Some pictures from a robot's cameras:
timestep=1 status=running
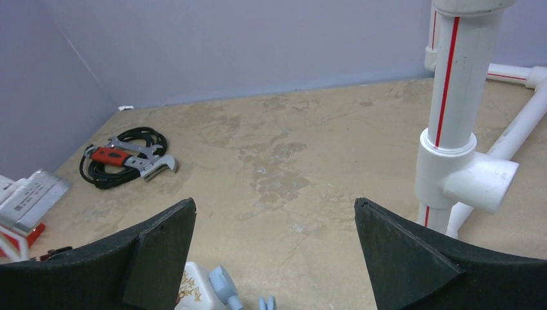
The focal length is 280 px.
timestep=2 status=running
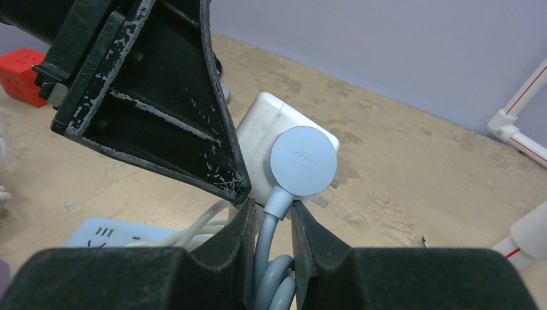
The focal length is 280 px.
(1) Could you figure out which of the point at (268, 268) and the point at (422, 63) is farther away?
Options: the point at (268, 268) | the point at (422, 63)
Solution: the point at (422, 63)
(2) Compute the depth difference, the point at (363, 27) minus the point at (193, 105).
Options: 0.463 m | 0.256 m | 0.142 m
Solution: 0.463 m
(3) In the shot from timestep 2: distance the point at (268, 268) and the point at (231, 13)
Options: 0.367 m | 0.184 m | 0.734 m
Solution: 0.734 m
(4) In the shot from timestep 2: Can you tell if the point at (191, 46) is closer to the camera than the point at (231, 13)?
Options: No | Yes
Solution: Yes
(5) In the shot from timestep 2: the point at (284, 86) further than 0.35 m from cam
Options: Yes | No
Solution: Yes
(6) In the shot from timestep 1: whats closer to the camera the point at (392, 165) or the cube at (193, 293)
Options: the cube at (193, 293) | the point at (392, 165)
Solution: the cube at (193, 293)
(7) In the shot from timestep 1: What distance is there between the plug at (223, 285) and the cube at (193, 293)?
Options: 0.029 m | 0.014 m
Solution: 0.029 m
